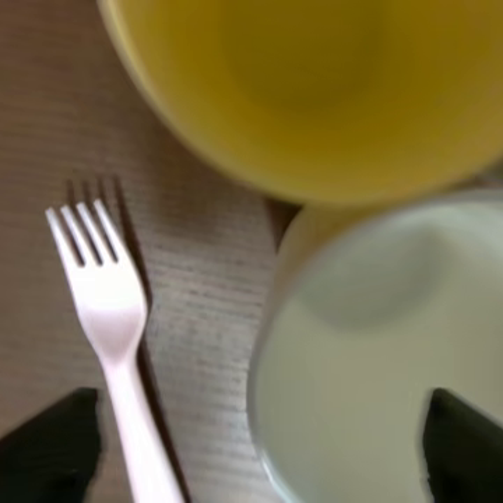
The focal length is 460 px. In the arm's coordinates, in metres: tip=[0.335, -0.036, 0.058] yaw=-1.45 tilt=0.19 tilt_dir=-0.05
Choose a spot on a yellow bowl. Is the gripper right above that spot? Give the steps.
Yellow bowl: pixel (350, 99)
Going straight down, the gripper lands at: (243, 296)
Error right in the picture ≈ 0.032 m
Error up in the picture ≈ 0.067 m
Picture right, in the arm's axes = (cos(yaw), sin(yaw)) = (cos(-1.45), sin(-1.45)) = (0.121, -0.993)
Picture up, in the arm's axes = (-sin(yaw), cos(yaw)) = (0.993, 0.121)
Move = error right * picture right + error up * picture up = 0.032 * (0.121, -0.993) + 0.067 * (0.993, 0.121) = (0.070, -0.024) m
Goal = tip + move = (0.335, -0.036) + (0.070, -0.024) = (0.405, -0.060) m
Distance to move = sqrt(0.070^2 + (-0.024)^2) = 0.074 m
Lined up (within 0.02 m)? 0.074 >= 0.02, so no
